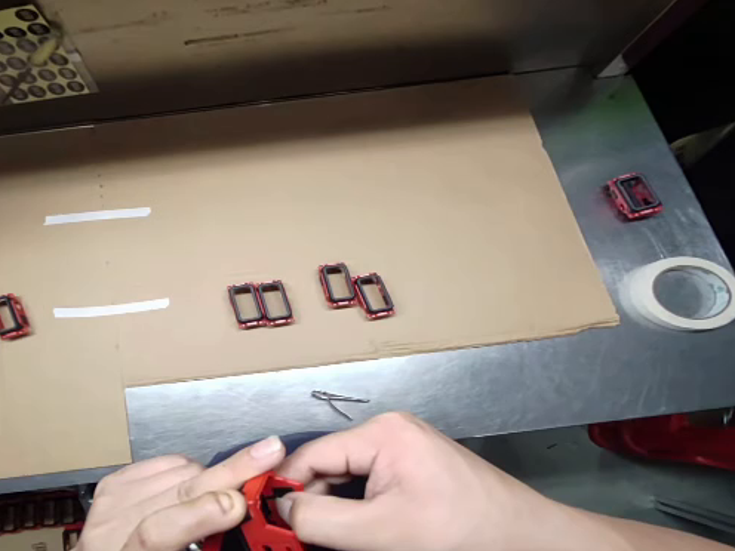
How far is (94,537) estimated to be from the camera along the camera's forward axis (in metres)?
0.164

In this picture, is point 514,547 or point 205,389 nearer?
point 514,547

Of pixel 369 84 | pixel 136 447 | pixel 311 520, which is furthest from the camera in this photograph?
pixel 369 84

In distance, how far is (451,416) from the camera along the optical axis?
51.5 centimetres

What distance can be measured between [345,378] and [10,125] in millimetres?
586

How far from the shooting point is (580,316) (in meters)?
0.581

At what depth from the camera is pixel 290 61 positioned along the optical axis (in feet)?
1.862

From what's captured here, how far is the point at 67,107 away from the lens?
53.0 cm

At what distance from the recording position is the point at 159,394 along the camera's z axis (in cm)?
45.9

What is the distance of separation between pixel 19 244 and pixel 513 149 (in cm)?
62.3

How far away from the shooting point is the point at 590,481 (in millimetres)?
1353

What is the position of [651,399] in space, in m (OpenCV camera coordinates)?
(0.290, 0.179, 0.572)

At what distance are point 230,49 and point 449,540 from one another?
59.1cm

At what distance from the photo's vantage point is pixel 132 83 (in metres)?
0.519

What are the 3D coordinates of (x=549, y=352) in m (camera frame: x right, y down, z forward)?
(0.188, 0.114, 0.563)

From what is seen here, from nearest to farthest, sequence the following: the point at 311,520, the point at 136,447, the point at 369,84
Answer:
the point at 311,520 → the point at 136,447 → the point at 369,84

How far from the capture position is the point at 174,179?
21.80 inches

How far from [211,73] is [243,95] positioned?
0.233ft

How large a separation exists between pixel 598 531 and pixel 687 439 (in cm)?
123.5

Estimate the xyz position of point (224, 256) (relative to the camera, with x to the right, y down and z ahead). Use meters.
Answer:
(-0.166, -0.030, 0.521)

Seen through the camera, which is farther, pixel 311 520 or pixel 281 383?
pixel 281 383

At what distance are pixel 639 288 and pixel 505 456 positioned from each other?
93.9 cm

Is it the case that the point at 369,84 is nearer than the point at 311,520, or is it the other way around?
the point at 311,520
